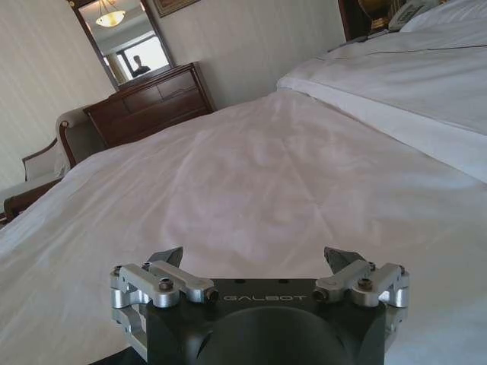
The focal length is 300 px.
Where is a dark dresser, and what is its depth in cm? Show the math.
Location: (149, 103)
Edge pixels: (93, 126), (202, 84)
Span in the image = sqrt((202 - 93)**2 + (126 - 84)**2) = 117 px
Physical span ~ 115.8 cm
Depth = focal length * physical span / span in the image = 300 * 115.8 / 117 = 296.9 cm
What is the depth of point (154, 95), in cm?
282.5
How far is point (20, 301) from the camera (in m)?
0.46
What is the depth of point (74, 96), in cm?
324.6
